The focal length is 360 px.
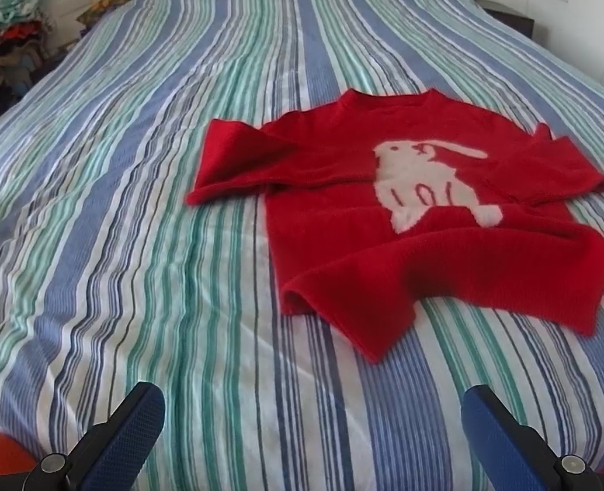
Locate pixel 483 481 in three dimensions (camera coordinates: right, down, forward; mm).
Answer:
(119, 151, 175)

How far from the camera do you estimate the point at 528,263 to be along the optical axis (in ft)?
0.90

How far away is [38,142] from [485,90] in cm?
87.0

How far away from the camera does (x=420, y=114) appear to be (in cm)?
46.9

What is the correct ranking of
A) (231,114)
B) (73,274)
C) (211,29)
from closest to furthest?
(73,274)
(231,114)
(211,29)

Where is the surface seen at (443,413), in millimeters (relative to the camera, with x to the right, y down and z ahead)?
(94, 110, 206)

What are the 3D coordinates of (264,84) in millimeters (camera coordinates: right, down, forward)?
(-67, -287, 591)

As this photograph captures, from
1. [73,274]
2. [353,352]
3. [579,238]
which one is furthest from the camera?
[73,274]

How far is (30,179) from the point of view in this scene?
1.628 feet

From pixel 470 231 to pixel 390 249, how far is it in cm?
7.4

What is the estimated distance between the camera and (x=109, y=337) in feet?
0.88

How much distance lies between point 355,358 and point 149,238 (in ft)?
0.79

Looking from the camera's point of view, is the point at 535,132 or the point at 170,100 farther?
the point at 170,100

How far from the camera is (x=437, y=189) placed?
36.1 cm

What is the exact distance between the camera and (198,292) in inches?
11.77

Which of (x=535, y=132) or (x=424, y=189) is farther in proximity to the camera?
(x=535, y=132)

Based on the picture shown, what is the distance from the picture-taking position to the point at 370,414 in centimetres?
21.3

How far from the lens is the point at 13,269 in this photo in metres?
0.35

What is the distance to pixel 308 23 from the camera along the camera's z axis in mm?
967

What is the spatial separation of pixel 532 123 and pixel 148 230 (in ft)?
1.89

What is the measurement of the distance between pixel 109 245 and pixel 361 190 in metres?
0.28

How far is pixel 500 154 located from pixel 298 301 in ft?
1.08
